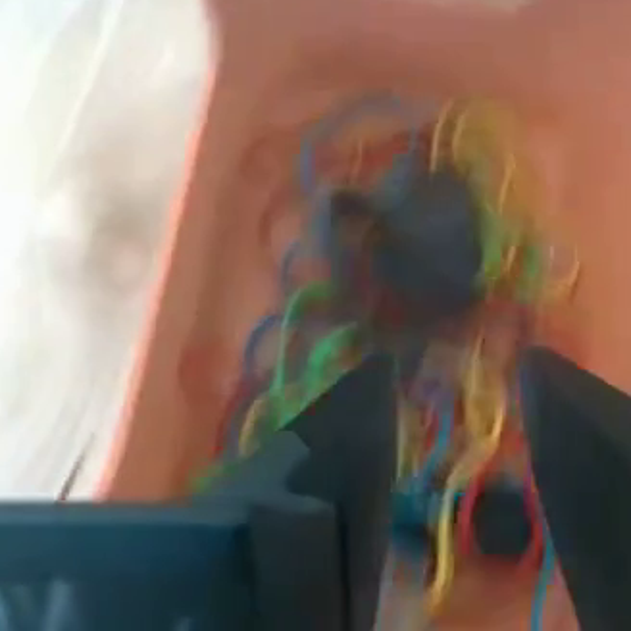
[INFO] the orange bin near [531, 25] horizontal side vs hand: right
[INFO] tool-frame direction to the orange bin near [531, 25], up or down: up
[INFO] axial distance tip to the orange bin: 124mm
